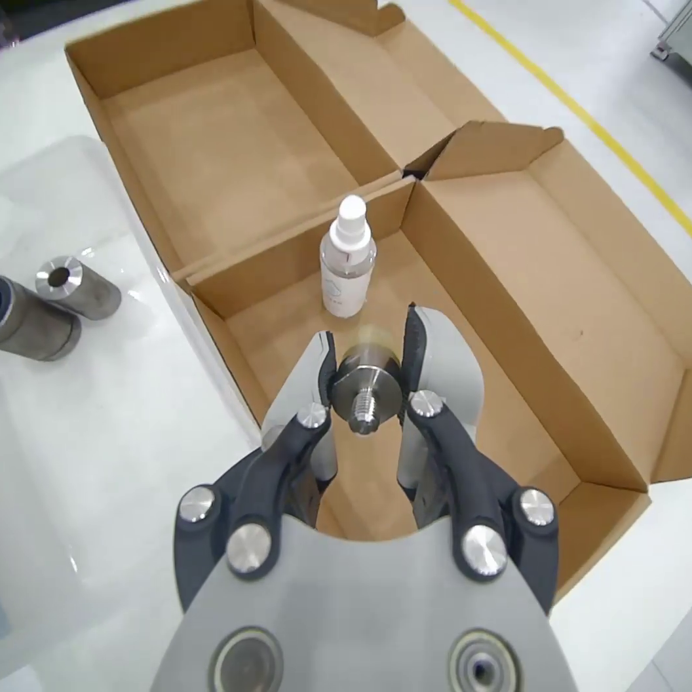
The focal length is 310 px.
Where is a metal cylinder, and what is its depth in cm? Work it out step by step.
Location: (69, 284)
Edge pixels: (65, 308), (91, 270)
Size in pixels = √((91 - 65)² + (308 - 270)²) = 46 px
True size ≈ 3.7 cm
Depth = focal length · true size / size in pixels = 310 · 3.7 / 46 = 24.9 cm
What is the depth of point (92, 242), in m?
0.29
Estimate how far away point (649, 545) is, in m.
0.28
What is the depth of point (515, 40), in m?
1.60
